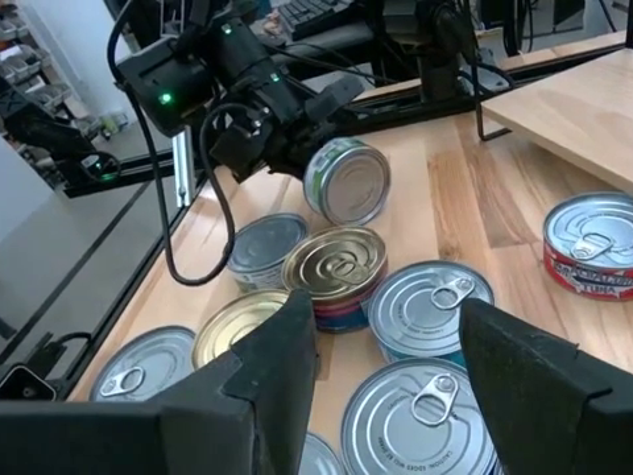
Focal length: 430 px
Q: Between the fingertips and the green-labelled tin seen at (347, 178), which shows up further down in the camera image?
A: The fingertips are further down in the camera image.
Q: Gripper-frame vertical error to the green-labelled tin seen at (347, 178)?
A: For the arm to point straight at the green-labelled tin seen at (347, 178), its up/down shift in the end effector's frame is 2.7 cm down.
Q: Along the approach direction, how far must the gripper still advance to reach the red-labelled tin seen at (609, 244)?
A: Something like 17.9 cm.
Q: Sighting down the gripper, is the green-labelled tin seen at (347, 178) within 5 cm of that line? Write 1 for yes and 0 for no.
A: 1
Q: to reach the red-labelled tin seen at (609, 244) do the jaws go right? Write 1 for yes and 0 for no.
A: 1
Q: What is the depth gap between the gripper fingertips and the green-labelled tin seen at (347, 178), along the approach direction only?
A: The green-labelled tin seen at (347, 178) is 28.3 cm ahead.
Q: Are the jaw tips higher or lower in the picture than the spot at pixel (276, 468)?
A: In the picture, the jaw tips appear higher than the spot at pixel (276, 468).
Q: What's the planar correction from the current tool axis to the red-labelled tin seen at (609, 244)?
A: To line the gripper up with the red-labelled tin seen at (609, 244) in its own frame, it should move 16.8 cm right and 5.0 cm down.
